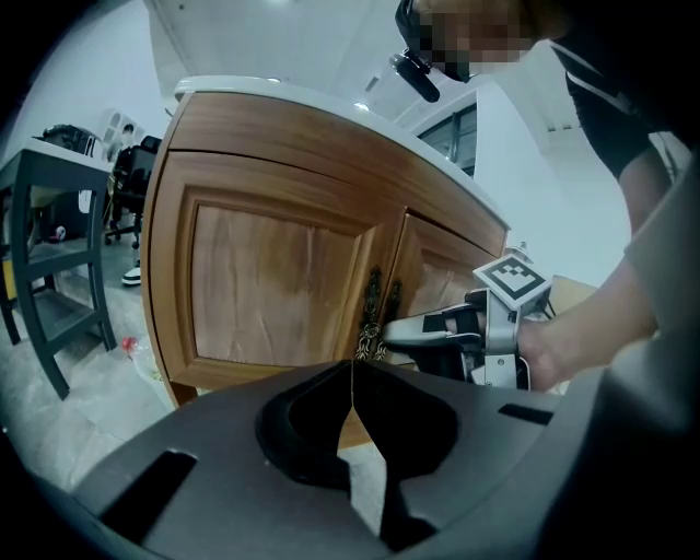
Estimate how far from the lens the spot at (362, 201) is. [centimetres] About 16.3 centimetres from the camera.
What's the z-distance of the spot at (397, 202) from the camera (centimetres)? That's 17.6 centimetres.
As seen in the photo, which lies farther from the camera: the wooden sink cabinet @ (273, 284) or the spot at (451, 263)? My answer is the spot at (451, 263).
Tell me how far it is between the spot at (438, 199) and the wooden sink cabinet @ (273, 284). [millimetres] The distance is about 226 millimetres.
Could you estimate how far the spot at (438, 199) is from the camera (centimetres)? Around 19.2 centimetres.
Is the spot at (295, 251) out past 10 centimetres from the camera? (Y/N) Y
